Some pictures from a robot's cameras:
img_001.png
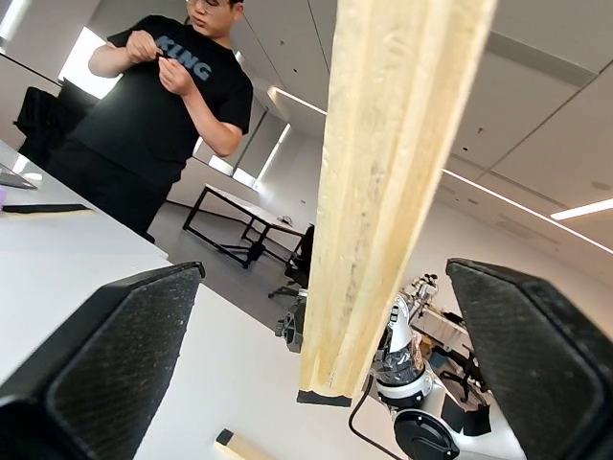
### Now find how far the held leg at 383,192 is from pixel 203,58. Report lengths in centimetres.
approx. 123.5 centimetres

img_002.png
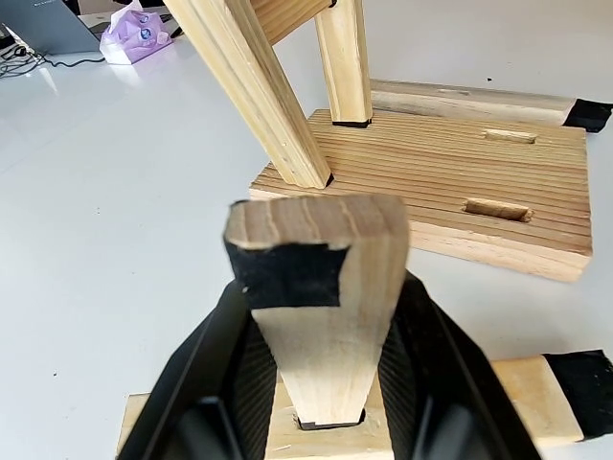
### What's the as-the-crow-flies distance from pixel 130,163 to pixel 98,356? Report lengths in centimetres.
approx. 21.1 centimetres

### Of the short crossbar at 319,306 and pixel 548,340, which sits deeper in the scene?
pixel 548,340

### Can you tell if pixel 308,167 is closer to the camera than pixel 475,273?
no

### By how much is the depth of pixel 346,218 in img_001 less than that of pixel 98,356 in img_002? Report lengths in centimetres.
6.9 centimetres

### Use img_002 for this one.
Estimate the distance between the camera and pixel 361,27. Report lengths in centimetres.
approx. 20.6 centimetres

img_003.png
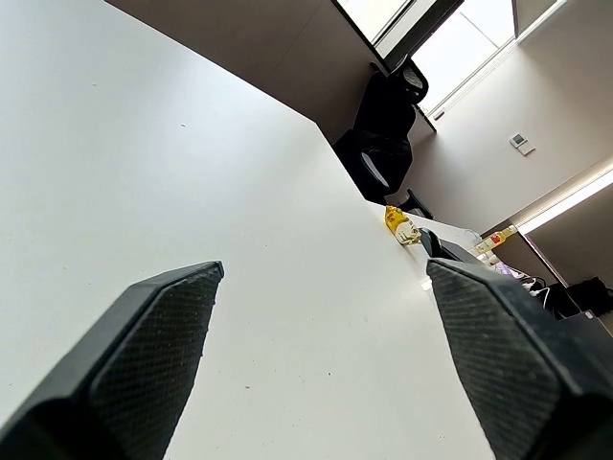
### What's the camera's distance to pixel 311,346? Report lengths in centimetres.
approx. 25.6 centimetres

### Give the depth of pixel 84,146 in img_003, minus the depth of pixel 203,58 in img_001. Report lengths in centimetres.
-83.2 centimetres

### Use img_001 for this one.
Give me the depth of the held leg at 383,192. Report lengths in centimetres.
approx. 9.1 centimetres

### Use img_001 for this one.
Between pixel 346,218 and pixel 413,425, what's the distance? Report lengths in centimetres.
approx. 34.4 centimetres

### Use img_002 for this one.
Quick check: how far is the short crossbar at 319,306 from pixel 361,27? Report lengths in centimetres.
approx. 22.6 centimetres

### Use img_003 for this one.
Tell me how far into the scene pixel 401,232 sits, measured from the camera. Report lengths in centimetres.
approx. 60.3 centimetres

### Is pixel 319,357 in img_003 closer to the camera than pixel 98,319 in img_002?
no

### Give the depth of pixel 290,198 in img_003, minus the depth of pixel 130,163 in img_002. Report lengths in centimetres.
8.0 centimetres

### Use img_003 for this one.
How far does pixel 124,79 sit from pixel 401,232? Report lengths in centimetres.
approx. 50.2 centimetres

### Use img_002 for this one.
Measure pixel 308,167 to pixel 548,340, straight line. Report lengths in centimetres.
approx. 16.5 centimetres

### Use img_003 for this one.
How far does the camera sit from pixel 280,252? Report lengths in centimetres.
approx. 30.2 centimetres

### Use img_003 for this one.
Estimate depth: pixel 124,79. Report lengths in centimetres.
approx. 28.6 centimetres

